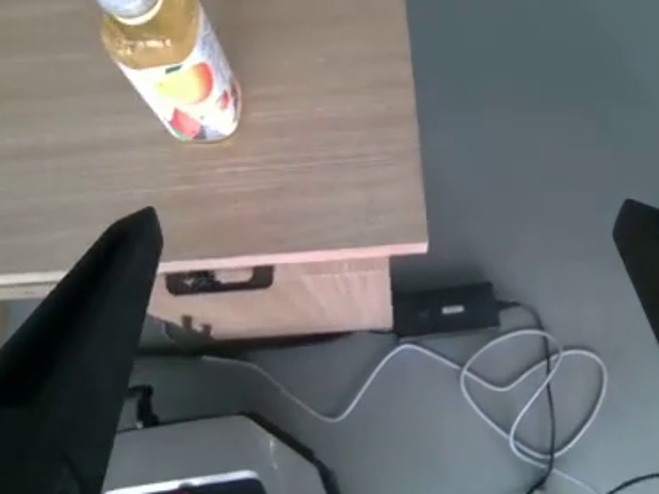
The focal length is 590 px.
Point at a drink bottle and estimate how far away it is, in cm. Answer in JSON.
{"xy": [167, 45], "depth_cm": 36.0}
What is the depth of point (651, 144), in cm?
122.2
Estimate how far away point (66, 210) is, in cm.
48.7
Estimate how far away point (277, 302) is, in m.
0.755
